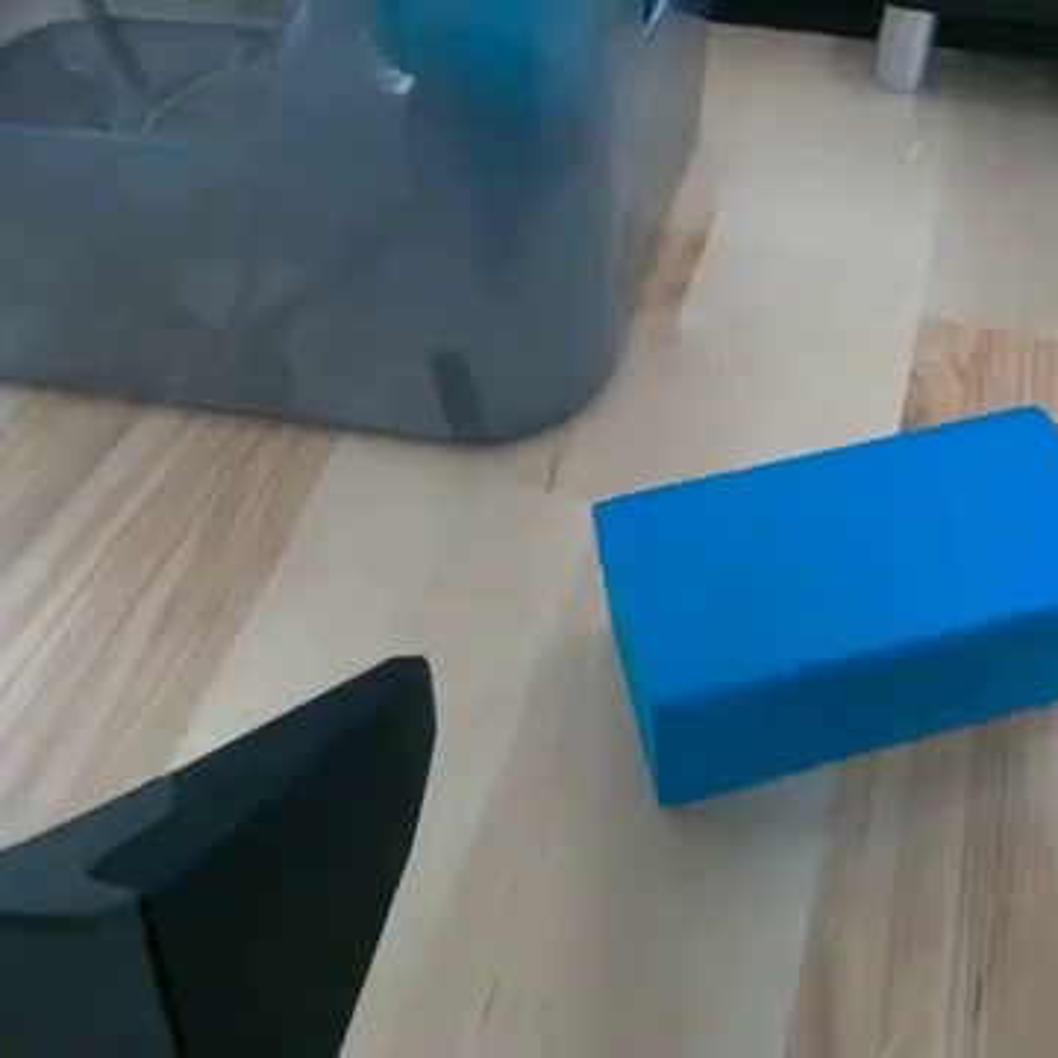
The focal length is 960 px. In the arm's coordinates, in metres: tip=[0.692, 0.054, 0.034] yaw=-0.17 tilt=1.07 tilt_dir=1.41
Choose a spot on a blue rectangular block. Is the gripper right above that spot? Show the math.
Blue rectangular block: pixel (862, 589)
Where the gripper would land: (764, 695)
Gap right in the picture ≈ 0.012 m
Gap up in the picture ≈ 0.008 m
Picture right, in the arm's axes = (cos(yaw), sin(yaw)) = (cos(-0.17), sin(-0.17)) = (0.986, -0.169)
Picture up, in the arm's axes = (-sin(yaw), cos(yaw)) = (0.169, 0.986)
Move = gap right × picture right + gap up × picture up = 0.012 × (0.986, -0.169) + 0.008 × (0.169, 0.986) = (0.013, 0.006) m
New position = tip + move = (0.692, 0.054) + (0.013, 0.006) = (0.705, 0.060) m
Distance to move = √(0.013² + 0.006²) = 0.014 m
Lined up (within 0.02 m)? 0.014 < 0.02, so yes
